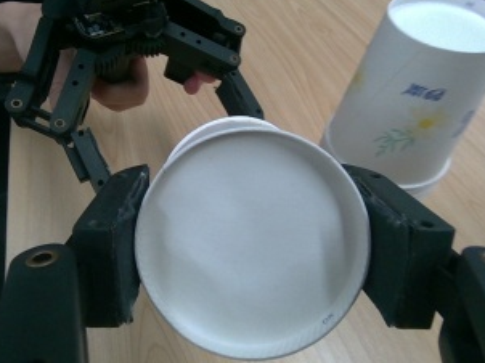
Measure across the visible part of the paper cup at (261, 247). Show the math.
True size ≈ 5.4 cm
Edge pixels: (148, 190), (356, 295)
Size in pixels = √((356 − 148)² + (295 − 190)²) = 233 px
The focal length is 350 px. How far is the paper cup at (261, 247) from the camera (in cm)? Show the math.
Distance from the camera = focal length × true size / size in pixels = 350 × 5.4 / 233 = 8.1 cm
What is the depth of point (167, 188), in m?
0.080
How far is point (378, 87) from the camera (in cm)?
16.7
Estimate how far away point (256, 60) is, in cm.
42.8
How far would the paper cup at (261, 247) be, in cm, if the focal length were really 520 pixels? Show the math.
Distance from the camera = focal length × true size / size in pixels = 520 × 5.4 / 233 = 12.1 cm
